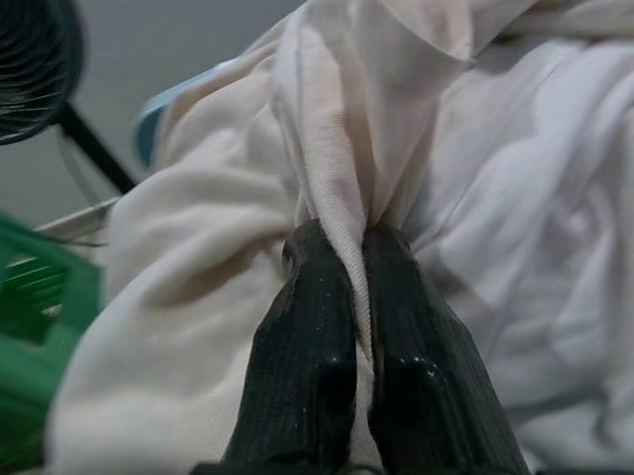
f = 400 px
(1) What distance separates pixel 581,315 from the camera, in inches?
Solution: The depth is 3.5 in.
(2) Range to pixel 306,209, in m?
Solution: Close to 0.093 m.
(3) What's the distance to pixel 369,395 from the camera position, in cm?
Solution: Maybe 6.7 cm.
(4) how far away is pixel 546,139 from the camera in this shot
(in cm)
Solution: I'd estimate 9.0 cm.
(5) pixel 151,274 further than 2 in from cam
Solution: Yep
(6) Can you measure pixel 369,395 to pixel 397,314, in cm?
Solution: I'd say 1.5 cm.
